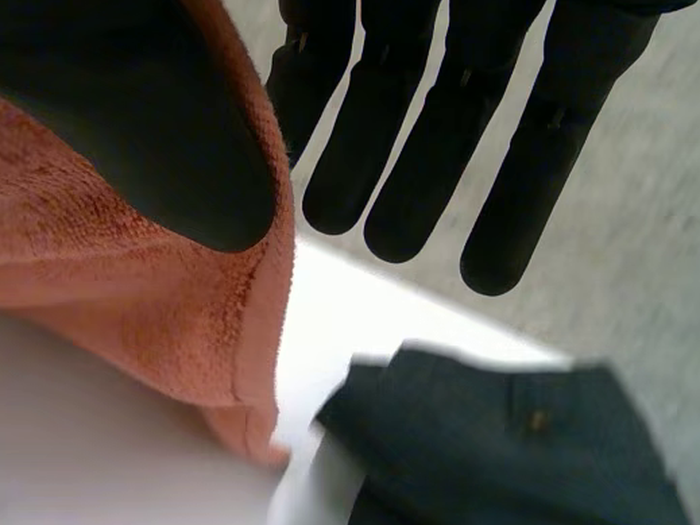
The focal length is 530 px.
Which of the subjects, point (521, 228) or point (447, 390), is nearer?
point (521, 228)

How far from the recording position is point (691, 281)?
1.908ft

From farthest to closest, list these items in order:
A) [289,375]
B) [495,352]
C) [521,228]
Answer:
[495,352], [289,375], [521,228]

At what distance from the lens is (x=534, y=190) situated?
0.397ft

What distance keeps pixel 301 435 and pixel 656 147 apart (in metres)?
0.429

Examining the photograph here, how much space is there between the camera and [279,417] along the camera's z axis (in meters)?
0.399

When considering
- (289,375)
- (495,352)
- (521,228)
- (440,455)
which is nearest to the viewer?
(521,228)

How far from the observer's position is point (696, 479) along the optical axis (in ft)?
2.257

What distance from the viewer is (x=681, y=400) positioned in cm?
65.6

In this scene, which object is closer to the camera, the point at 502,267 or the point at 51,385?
the point at 502,267

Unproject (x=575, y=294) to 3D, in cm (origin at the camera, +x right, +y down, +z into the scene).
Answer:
(26.4, 3.8, 63.4)

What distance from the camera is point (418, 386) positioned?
344mm

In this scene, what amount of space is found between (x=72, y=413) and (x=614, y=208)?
53.6cm

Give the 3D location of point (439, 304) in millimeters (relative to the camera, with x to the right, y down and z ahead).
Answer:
(106, 50, 642)

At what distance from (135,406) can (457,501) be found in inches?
8.48

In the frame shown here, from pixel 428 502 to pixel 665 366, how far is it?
19.18 inches

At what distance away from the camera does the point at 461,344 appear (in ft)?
1.934

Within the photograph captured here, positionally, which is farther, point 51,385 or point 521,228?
point 51,385

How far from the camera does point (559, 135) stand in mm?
119

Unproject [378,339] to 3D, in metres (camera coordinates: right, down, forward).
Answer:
(0.028, 0.078, 0.536)

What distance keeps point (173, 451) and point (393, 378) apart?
0.151 metres

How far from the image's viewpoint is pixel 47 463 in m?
0.304

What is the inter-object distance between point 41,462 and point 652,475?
0.364m
